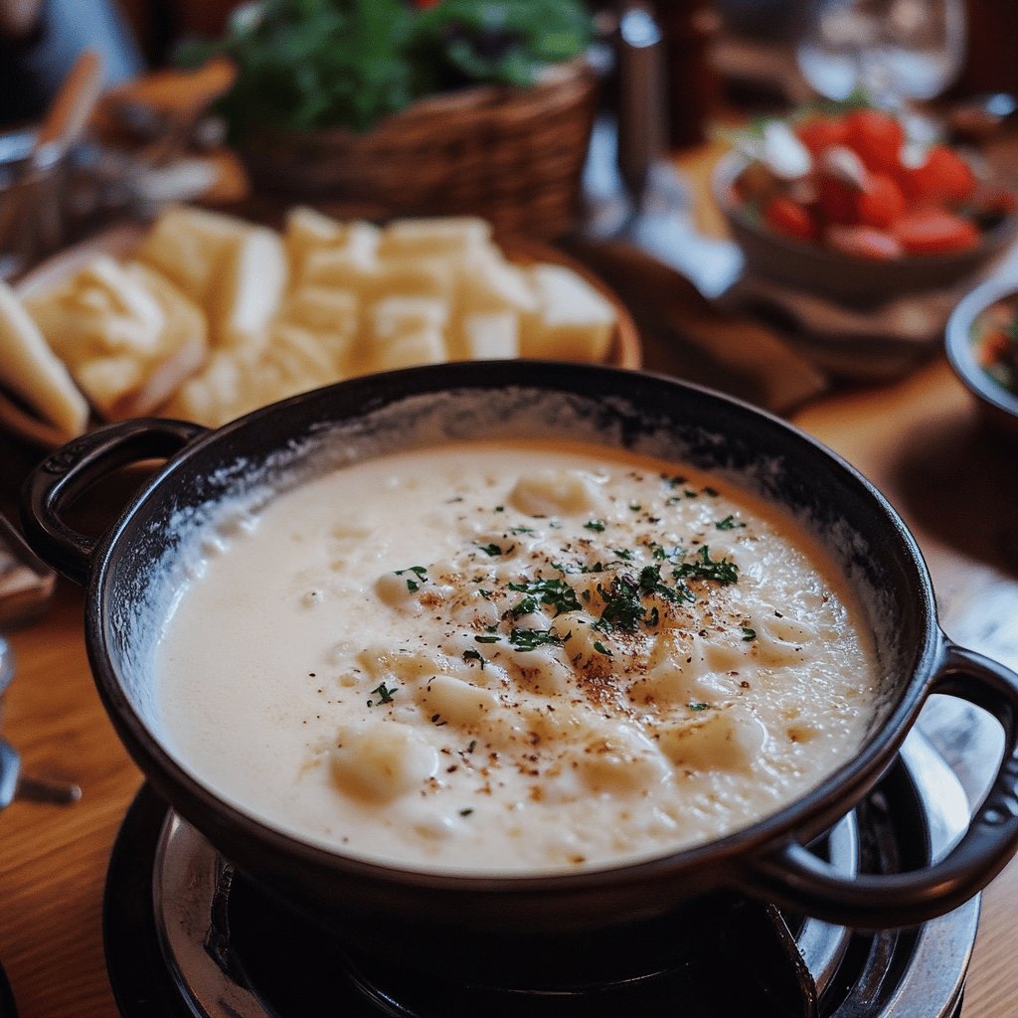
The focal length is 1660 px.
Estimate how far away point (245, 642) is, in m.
0.771
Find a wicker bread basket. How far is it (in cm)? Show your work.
Pixel: (449, 158)
Endpoints: (254, 179), (587, 142)
Span in the image = sqrt((587 - 254)^2 + (179 - 142)^2) = 335 px
True span ≈ 24.7 cm
Depth = focal length * true span / span in the image = 1660 * 24.7 / 335 = 122.4 cm
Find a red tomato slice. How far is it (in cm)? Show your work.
Pixel: (935, 232)
Endpoints: (894, 230), (978, 236)
Span in the image = sqrt((978 - 894)^2 + (236 - 230)^2) = 84 px
True span ≈ 5.8 cm
Depth = focal length * true span / span in the image = 1660 * 5.8 / 84 = 114.6 cm
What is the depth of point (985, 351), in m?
1.050
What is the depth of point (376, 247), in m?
1.139
